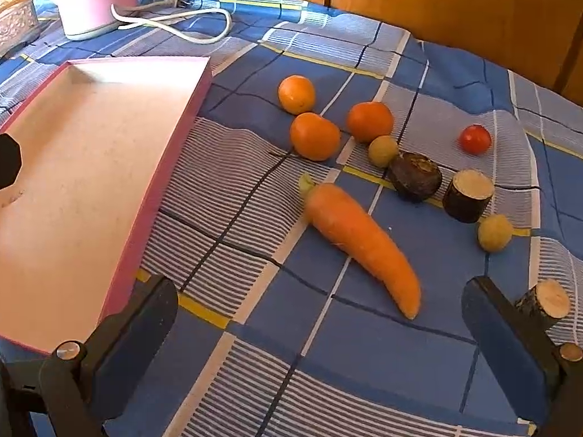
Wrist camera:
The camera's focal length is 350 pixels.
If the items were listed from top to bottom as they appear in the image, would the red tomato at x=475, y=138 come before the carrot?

Yes

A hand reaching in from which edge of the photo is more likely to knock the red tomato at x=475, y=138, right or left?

Right

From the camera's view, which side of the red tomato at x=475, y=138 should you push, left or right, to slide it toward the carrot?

Right

